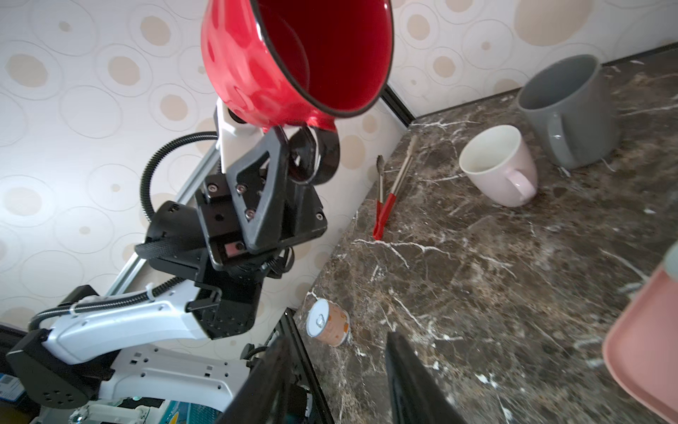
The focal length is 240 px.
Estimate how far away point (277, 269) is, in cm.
25.2
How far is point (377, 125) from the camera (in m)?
0.818
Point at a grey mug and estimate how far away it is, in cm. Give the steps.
Location: (566, 106)
Endpoints: (549, 66), (595, 161)
Span in pixels = sqrt((595 - 549)^2 + (161 - 66)^2) = 106 px
Physical span: about 13.3 cm
Distance = focal length * physical span / span in pixels = 240 * 13.3 / 106 = 30.1 cm
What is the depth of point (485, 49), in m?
0.512
